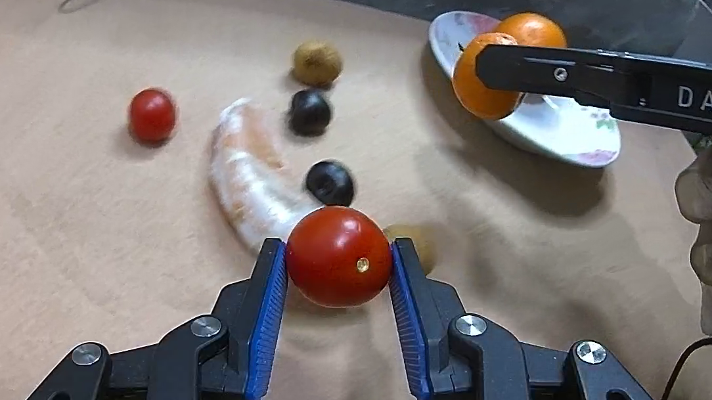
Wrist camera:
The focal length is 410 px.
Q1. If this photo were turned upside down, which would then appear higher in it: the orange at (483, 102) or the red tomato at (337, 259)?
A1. the red tomato

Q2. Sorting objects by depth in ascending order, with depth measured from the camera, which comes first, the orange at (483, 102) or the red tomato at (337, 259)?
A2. the red tomato

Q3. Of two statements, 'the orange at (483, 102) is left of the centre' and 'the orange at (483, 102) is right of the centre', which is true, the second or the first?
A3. the second

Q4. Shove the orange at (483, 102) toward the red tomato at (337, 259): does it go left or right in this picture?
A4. left

